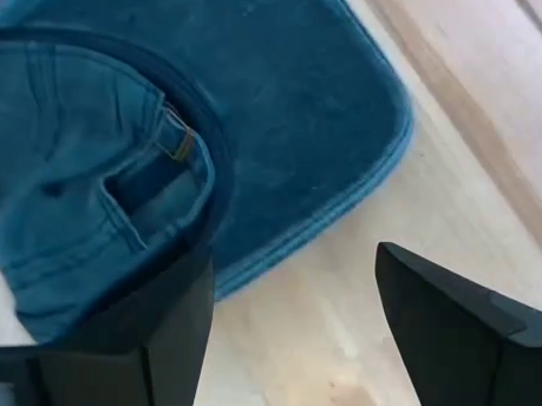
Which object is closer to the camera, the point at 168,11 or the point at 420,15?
the point at 420,15

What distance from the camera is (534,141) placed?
0.147m

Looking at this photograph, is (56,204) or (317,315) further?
(56,204)

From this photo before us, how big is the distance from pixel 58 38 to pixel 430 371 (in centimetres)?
23.7

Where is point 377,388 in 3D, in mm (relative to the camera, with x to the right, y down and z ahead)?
(46, 81, 168)

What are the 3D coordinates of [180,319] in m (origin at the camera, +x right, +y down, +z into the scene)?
(-0.017, 0.022, 0.071)

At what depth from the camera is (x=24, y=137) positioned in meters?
0.224

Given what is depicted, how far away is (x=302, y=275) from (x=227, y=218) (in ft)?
0.146

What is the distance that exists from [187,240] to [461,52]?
14.8cm

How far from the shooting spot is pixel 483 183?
0.502 ft

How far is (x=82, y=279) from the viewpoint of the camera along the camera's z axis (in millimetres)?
209

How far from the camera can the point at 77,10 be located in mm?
207

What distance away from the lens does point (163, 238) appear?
19.4 cm

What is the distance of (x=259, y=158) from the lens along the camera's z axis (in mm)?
181

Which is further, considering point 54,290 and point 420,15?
point 54,290

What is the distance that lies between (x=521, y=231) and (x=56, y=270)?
23.0 centimetres

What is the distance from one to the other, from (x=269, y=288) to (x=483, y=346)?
125mm

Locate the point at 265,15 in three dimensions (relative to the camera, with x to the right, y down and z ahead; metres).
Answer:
(-0.003, -0.088, 0.178)

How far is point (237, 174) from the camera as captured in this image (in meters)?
0.184

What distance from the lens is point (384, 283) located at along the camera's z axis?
0.335ft

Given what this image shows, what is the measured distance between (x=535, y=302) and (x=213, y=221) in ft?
0.458
